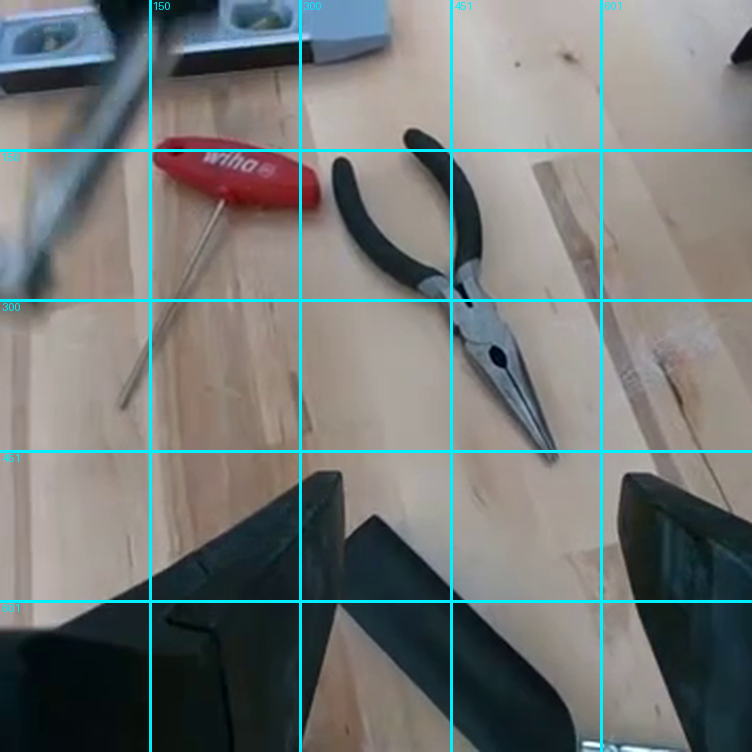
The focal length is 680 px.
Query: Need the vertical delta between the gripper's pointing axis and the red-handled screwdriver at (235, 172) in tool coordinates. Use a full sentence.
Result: To line the gripper up with the red-handled screwdriver at (235, 172) in its own frame, it must move 3.8 cm up.
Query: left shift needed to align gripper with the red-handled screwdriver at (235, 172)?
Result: Yes.
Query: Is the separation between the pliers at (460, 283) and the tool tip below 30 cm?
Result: Yes.
